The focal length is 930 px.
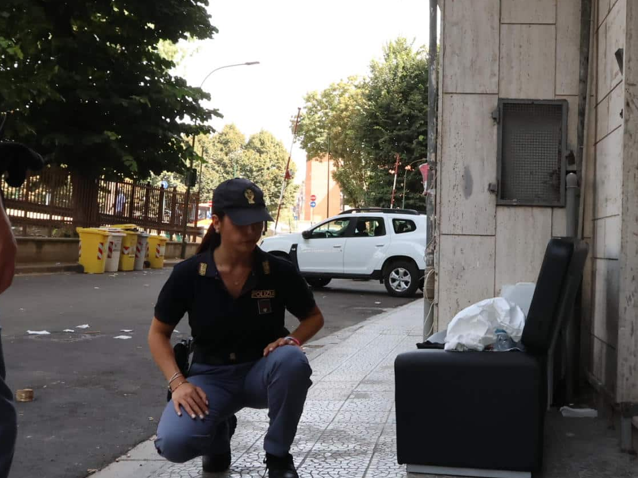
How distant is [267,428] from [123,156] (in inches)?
685

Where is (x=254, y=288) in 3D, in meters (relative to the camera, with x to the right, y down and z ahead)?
(-0.26, 0.21, 4.01)

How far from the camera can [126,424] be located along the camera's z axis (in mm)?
5304

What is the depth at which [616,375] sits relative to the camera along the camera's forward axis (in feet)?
15.9

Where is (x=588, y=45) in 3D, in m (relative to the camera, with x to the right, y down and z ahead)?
(1.82, -1.29, 6.09)

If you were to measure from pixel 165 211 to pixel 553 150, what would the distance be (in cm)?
2351

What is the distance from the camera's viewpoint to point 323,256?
17991mm

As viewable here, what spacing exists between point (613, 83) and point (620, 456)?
2.15 metres

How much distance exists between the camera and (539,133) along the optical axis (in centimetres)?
644

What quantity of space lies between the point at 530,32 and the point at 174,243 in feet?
77.1

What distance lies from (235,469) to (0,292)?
2.64m

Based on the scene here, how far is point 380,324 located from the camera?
11.0m

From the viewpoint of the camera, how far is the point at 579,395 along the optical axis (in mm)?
5864

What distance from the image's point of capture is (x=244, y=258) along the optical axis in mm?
3959

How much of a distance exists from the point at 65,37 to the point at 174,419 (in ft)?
56.5

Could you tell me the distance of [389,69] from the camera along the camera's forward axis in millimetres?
37822

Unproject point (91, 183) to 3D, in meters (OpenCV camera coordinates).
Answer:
(-5.12, -1.25, 22.13)

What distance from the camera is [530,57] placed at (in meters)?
6.45
